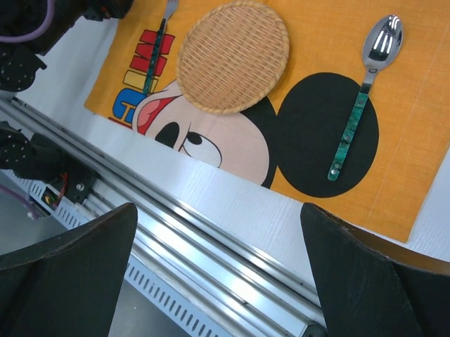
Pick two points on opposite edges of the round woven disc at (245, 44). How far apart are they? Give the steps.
Physical size ≈ 17.8 cm
Edge pixels: (189, 101), (276, 14)
Size in the image = sqrt((276 - 189)^2 + (101 - 14)^2) = 123 px
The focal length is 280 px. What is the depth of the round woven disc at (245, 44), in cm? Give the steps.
Depth = focal length * physical size / size in the image = 280 * 17.8 / 123 = 40.5 cm
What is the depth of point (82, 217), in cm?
49.3
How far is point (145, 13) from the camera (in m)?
0.506
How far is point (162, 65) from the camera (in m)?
0.477
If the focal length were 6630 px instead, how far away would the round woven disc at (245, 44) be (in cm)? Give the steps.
Depth = focal length * physical size / size in the image = 6630 * 17.8 / 123 = 959.5 cm
